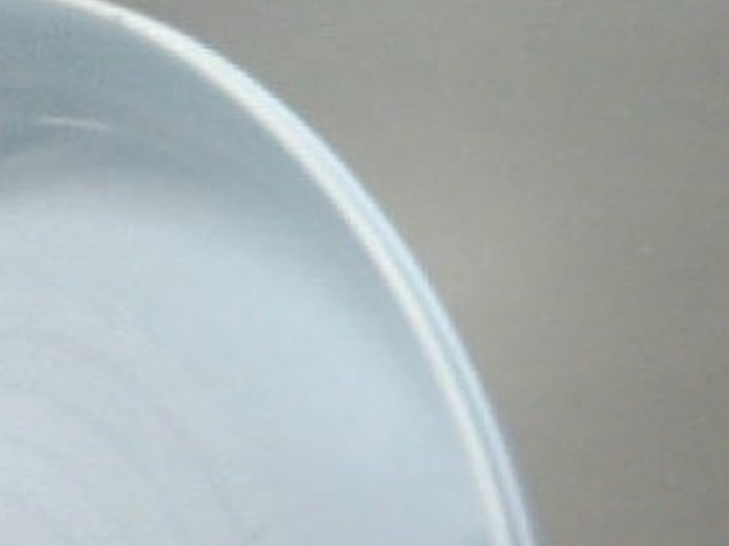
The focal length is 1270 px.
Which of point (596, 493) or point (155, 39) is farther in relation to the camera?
point (596, 493)

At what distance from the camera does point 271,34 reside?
1.917 metres

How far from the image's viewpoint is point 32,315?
0.167m

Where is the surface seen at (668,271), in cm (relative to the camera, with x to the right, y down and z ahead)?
(35.3, -0.3, 146.1)

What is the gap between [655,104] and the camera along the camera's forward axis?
164.8 centimetres

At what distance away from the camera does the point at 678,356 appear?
4.530 feet

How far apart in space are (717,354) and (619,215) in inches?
9.54

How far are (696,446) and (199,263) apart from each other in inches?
47.77

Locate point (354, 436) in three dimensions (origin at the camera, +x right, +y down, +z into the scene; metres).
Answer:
(-0.001, 0.019, 0.147)

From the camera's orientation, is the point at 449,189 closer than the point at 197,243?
No

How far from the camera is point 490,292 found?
1503 millimetres

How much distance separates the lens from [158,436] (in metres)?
0.160

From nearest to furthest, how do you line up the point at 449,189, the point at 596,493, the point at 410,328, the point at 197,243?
1. the point at 410,328
2. the point at 197,243
3. the point at 596,493
4. the point at 449,189

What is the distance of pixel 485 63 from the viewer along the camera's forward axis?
1.773m

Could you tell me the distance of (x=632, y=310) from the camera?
4.714 ft

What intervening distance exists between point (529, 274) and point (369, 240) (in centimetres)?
138.8

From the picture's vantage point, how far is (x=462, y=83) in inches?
69.09

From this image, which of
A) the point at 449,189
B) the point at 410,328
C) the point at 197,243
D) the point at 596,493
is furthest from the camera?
the point at 449,189

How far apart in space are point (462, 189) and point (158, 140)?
58.18 inches

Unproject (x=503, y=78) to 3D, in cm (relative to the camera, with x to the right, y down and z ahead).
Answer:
(18.9, -26.6, 174.5)

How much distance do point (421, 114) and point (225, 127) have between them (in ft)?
5.260

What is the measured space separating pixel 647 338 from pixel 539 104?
424mm

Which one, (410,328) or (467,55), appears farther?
(467,55)
